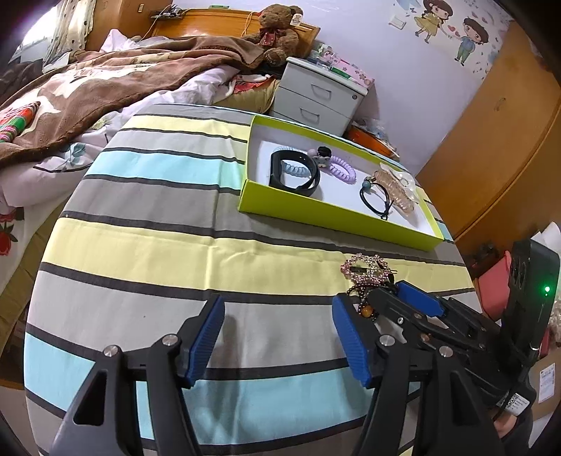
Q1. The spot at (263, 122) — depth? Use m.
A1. About 0.253 metres.

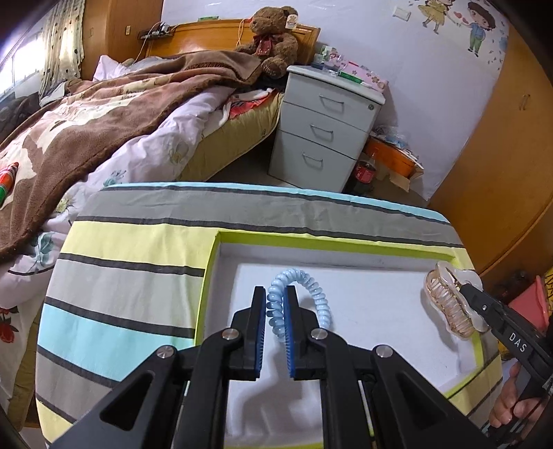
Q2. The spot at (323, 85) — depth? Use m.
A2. About 0.646 metres.

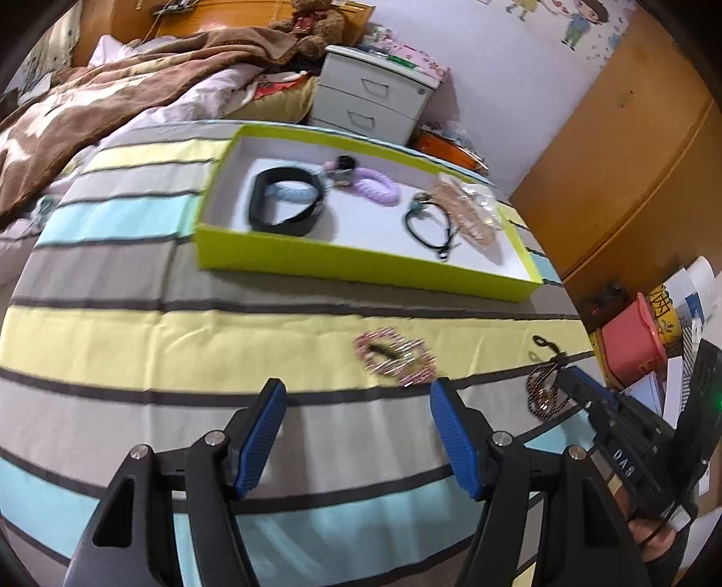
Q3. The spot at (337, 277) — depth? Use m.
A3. About 0.172 metres.

